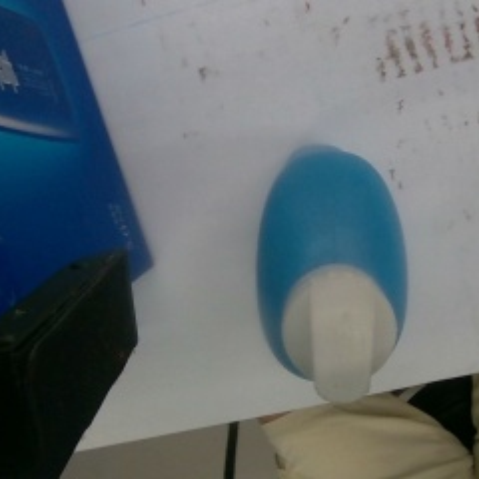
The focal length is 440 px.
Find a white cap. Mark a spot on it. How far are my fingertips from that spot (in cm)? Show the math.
Where the fingertips would meet: at (316, 269), depth ≈ 11.4 cm
White cap: at (340, 322), depth ≈ 11.7 cm
Forward = object depth - fingertip depth = 11.7 - 11.4 = 0.3 cm
Right of the fingertips ≈ 0.7 cm
Down from the fingertips ≈ 1.5 cm
Total distance = √(forward² + right² + down²) = √(0.3² + 0.7² + 1.5²) = 1.7 cm
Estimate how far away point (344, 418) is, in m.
0.470
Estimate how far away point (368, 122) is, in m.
0.303
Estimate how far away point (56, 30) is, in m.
0.260
